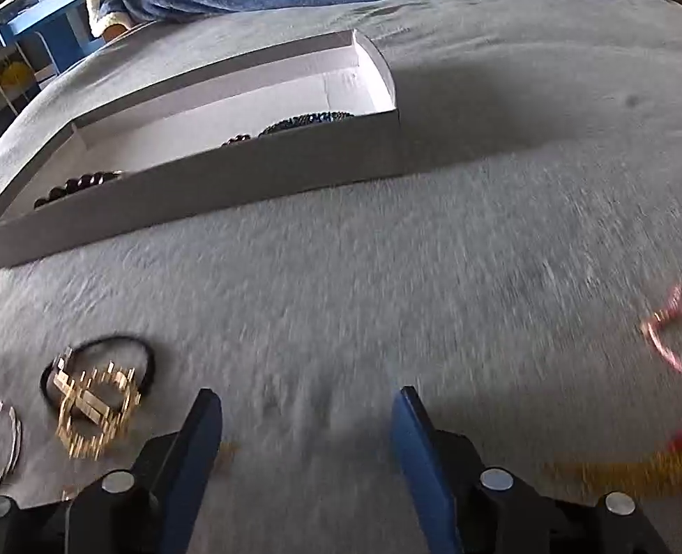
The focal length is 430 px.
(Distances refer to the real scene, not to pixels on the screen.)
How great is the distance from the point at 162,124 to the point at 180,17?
734 millimetres

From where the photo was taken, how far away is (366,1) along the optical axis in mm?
773

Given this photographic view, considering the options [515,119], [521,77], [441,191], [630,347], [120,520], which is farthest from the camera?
[521,77]

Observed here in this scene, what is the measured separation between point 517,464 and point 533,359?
37mm

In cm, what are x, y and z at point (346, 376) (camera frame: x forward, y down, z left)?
(13.9, 3.3, -0.2)

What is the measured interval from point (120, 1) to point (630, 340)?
1167 millimetres

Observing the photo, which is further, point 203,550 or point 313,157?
point 313,157

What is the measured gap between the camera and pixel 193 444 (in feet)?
0.294

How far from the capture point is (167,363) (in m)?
0.156

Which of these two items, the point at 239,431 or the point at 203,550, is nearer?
the point at 203,550

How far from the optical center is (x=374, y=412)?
12.8cm

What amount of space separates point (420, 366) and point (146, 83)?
1.830ft

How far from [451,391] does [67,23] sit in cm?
223.1

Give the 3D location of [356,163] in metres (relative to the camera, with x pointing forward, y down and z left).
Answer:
(0.211, -0.057, -0.008)

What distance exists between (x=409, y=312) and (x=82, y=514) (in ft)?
0.404

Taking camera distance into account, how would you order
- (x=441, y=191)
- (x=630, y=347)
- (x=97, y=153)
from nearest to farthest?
(x=630, y=347)
(x=441, y=191)
(x=97, y=153)

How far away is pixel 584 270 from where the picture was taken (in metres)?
0.152

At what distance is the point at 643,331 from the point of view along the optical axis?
127 millimetres

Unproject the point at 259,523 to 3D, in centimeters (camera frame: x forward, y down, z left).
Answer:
(10.6, 7.0, 2.2)

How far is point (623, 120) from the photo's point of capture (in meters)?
0.232

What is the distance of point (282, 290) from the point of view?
0.570ft

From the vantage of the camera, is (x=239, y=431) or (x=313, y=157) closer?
(x=239, y=431)

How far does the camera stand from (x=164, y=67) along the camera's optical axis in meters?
0.554
